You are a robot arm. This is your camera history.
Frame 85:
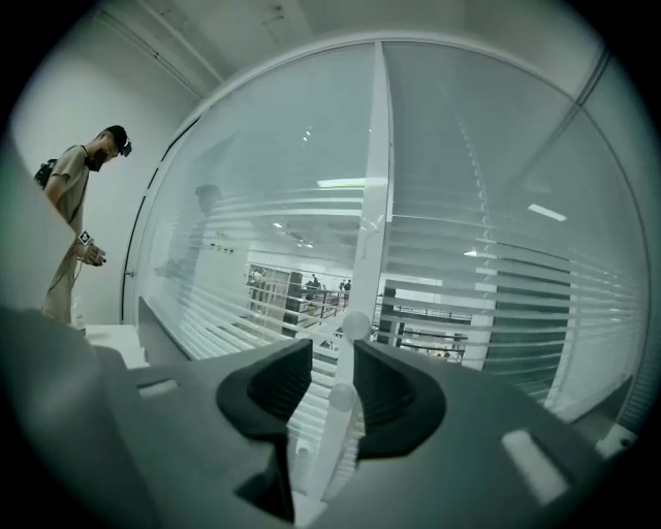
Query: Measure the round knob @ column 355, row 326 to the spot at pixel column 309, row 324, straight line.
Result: ~3.0 inches
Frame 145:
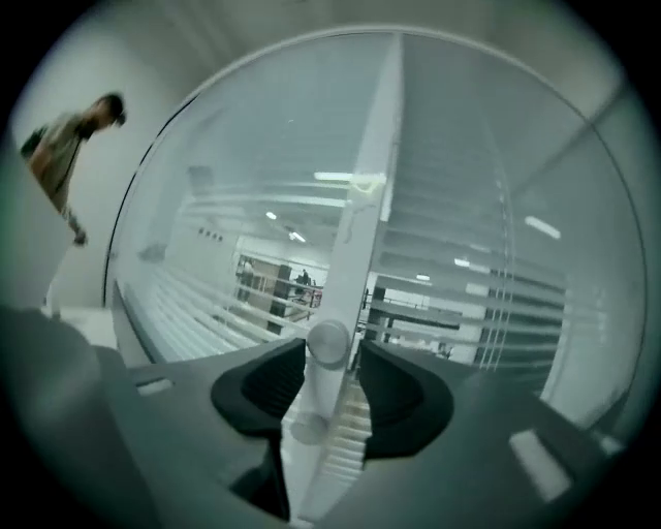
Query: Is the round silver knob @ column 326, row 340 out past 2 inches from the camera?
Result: yes
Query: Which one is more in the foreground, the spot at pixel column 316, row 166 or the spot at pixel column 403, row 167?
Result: the spot at pixel column 403, row 167
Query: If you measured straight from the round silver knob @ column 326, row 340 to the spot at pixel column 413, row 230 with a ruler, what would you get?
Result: ~4.7 inches
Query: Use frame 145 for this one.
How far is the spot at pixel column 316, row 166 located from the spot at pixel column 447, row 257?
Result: ~7.0 inches
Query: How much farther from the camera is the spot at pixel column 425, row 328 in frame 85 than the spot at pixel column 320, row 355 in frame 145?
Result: 1.9 inches
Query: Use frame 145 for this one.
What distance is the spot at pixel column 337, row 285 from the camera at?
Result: ~4.9 inches
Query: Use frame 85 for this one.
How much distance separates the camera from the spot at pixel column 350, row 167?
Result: ~9.2 inches
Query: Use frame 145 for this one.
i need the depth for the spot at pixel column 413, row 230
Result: ~5.1 inches
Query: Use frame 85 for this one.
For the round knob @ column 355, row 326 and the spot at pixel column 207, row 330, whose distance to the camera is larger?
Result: the spot at pixel column 207, row 330
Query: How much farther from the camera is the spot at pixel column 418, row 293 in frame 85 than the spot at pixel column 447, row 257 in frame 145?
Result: 1.8 inches
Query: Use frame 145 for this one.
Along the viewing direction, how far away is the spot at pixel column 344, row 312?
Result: ~4.7 inches
